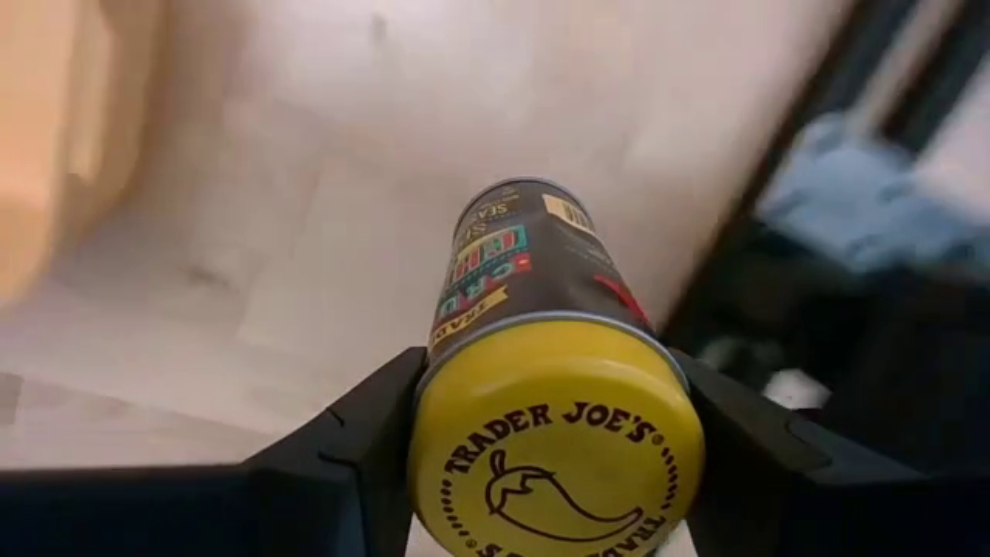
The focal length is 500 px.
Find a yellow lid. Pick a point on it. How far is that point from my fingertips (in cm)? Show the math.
Where the fingertips would meet: at (547, 366), depth ≈ 10.9 cm
Yellow lid: at (559, 449), depth ≈ 7.3 cm
Forward = object depth − fingertip depth = 7.3 − 10.9 = -3.6 cm
Right of the fingertips ≈ -0.2 cm
Down from the fingertips ≈ 0.6 cm
Distance = √(forward² + right² + down²) = √((-3.6)² + (-0.2)² + 0.6²) = 3.7 cm
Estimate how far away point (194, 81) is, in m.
0.198
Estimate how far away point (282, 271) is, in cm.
23.2
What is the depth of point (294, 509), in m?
0.047
